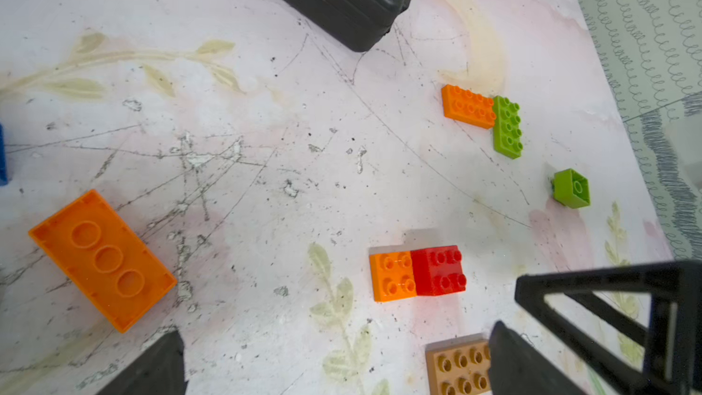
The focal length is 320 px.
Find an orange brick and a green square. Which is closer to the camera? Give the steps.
Orange brick: at (86, 238), depth ≈ 15.9 cm
Green square: at (569, 184), depth ≈ 35.3 cm
Comparison: 15.9 < 35.3
Answer: orange brick
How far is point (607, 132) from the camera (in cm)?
48.0
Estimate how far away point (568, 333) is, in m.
0.16
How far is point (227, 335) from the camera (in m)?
0.19
